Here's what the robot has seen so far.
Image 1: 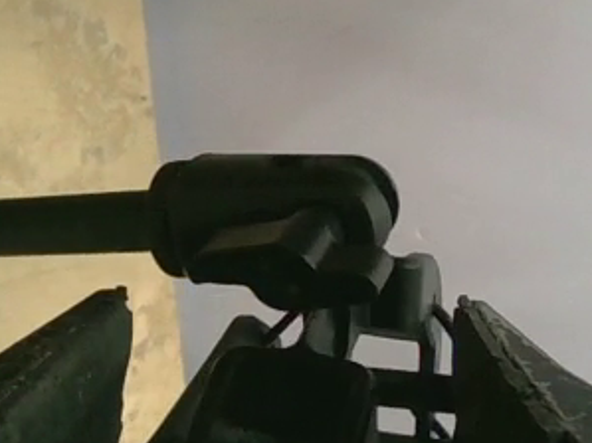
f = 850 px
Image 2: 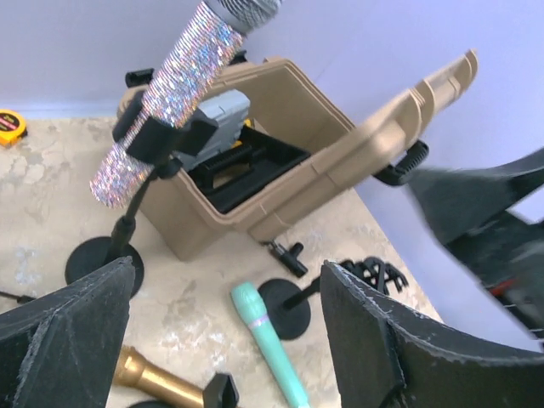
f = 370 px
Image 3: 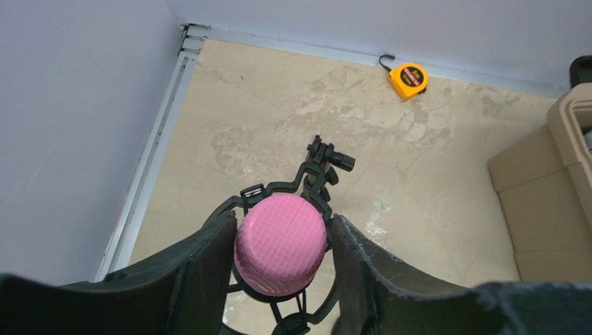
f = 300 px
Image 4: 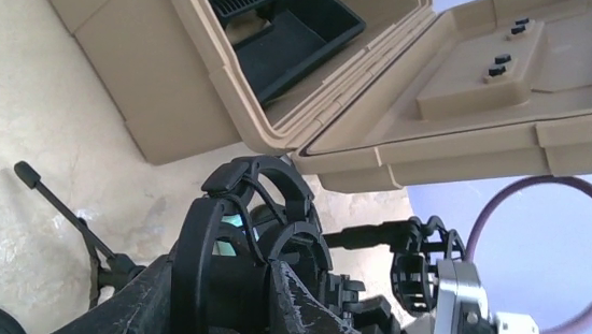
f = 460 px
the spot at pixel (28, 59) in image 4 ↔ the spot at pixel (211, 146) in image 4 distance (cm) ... 17.8
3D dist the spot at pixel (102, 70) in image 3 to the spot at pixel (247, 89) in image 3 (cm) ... 21.3
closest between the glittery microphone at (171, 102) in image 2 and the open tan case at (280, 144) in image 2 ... glittery microphone
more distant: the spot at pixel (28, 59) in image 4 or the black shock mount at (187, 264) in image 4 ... spot at pixel (28, 59) in image 4
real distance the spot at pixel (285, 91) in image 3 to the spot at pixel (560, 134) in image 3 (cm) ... 37.8
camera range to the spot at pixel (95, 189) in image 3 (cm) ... 43.6
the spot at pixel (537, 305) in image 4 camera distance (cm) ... 83.6
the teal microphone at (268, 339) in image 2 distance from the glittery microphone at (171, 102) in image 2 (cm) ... 42.2
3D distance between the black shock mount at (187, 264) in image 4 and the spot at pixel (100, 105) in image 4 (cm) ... 34.6
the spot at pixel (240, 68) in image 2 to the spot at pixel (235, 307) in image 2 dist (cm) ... 43.6
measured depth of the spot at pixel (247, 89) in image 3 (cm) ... 51.8
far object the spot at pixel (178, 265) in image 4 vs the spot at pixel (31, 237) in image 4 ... spot at pixel (31, 237) in image 4
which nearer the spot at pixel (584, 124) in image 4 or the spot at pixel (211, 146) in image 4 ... spot at pixel (584, 124) in image 4
